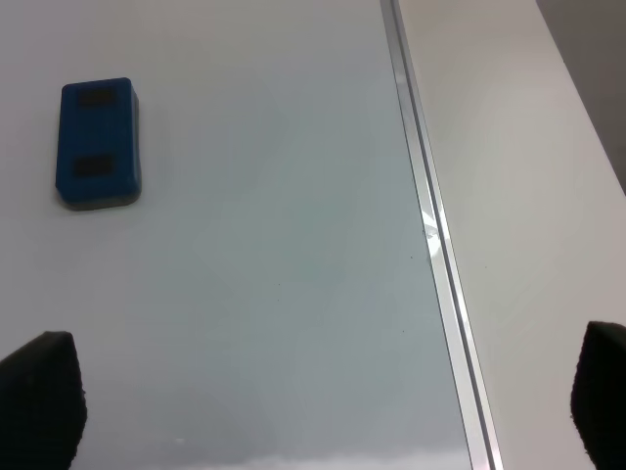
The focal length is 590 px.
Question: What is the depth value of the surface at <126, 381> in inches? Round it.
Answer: 14 inches

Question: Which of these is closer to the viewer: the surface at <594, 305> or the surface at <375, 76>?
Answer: The surface at <594, 305>

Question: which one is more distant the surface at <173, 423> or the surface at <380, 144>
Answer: The surface at <380, 144>

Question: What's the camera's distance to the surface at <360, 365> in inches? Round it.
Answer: 15 inches

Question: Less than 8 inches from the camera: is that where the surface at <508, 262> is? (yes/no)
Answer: No

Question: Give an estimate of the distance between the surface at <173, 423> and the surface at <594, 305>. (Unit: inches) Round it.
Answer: 11 inches

